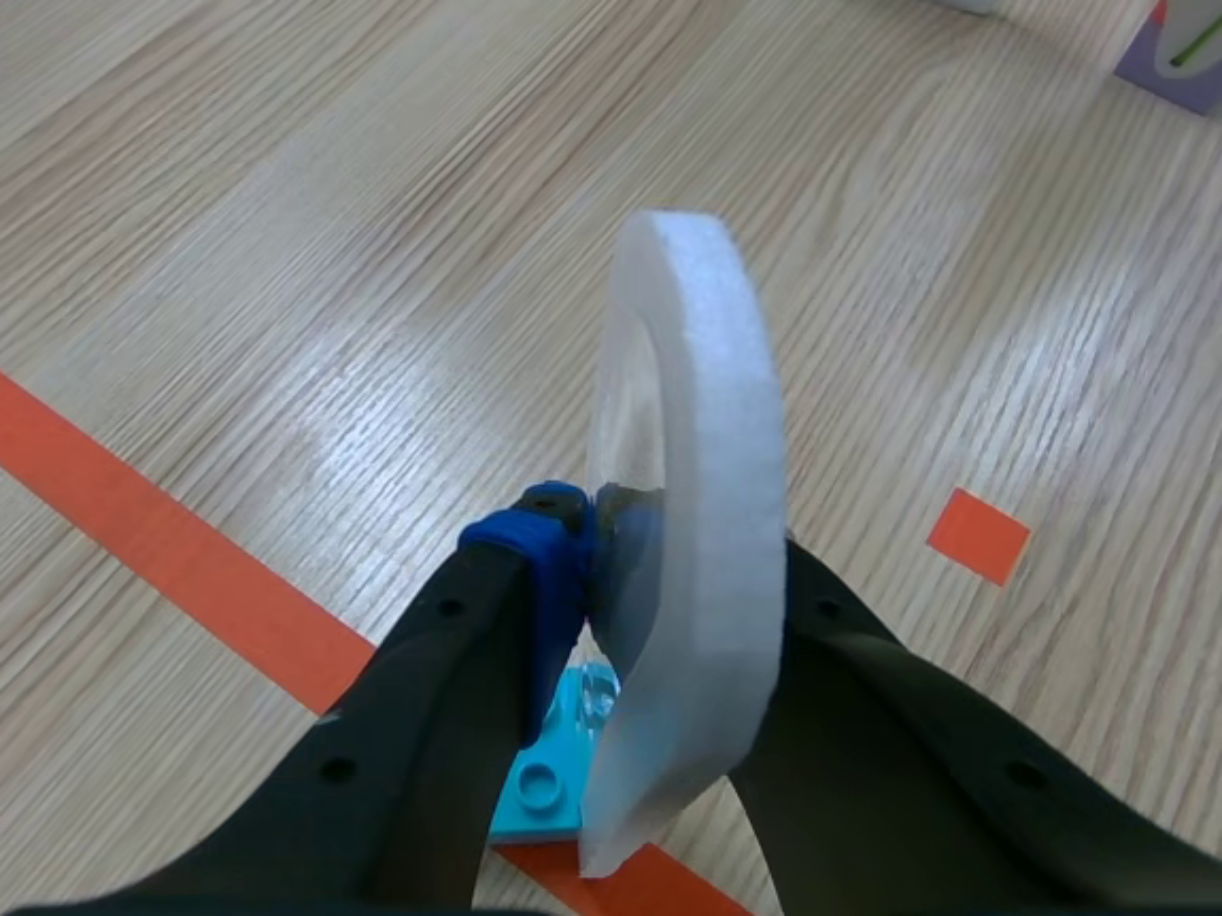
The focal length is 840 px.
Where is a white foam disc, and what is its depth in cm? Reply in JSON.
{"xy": [702, 451], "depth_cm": 7.4}
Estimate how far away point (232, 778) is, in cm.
18.9
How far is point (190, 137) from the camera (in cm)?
28.5
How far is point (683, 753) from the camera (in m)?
0.082
